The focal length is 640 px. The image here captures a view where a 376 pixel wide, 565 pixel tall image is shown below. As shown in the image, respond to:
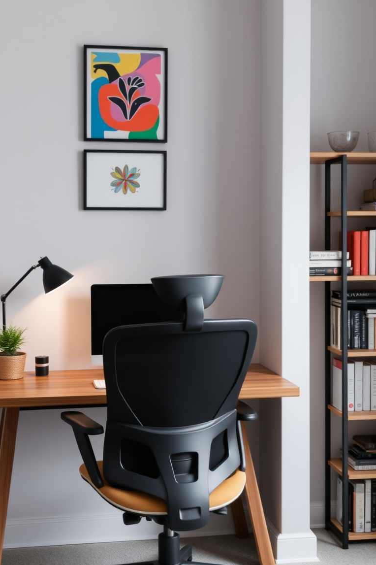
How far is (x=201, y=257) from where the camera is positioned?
3.04 m

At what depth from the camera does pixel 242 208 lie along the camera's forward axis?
120 inches

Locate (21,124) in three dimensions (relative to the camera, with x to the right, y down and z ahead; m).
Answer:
(-0.74, -0.70, 2.87)

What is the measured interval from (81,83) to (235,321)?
1498mm

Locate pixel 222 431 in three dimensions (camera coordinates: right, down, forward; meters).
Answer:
(0.12, 0.50, 2.16)

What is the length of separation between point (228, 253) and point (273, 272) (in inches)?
11.1

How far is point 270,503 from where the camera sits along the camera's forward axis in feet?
9.60

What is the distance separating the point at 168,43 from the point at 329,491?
7.34ft

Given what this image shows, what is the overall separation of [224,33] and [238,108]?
1.12ft

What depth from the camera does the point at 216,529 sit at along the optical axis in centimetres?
304

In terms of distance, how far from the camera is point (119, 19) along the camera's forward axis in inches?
115

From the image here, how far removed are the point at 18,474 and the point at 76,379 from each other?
59cm

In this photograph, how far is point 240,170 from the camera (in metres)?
3.05

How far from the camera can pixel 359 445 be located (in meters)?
3.03

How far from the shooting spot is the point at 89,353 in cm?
295

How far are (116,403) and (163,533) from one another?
62 centimetres

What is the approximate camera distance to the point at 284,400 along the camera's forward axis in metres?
2.75

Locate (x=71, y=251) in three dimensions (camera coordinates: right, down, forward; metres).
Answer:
(-0.53, -0.14, 2.93)
